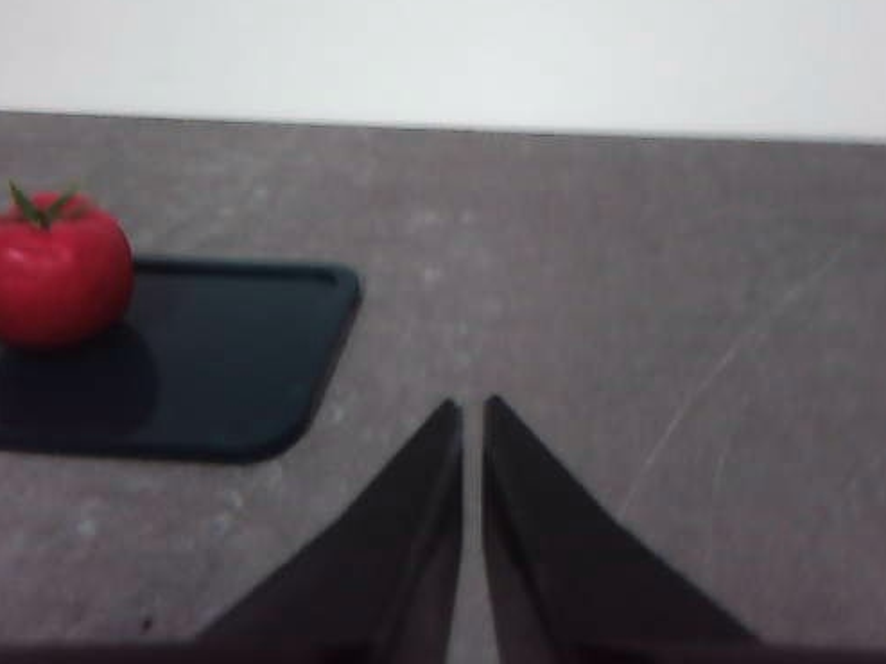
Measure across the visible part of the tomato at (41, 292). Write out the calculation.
Real span ≈ 7.5 cm
Endpoints: (33, 349), (56, 196)
Span in pixels = √((56 − 33)² + (349 − 196)²) = 155 px
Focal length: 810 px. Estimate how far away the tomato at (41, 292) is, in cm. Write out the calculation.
Depth = focal length × real span ÷ span in pixels = 810 × 7.5 ÷ 155 = 39.2 cm
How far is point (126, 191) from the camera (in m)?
0.585
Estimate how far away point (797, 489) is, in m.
0.328
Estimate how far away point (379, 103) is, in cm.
72.0
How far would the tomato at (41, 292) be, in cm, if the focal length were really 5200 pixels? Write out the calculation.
Depth = focal length × real span ÷ span in pixels = 5200 × 7.5 ÷ 155 = 251.6 cm
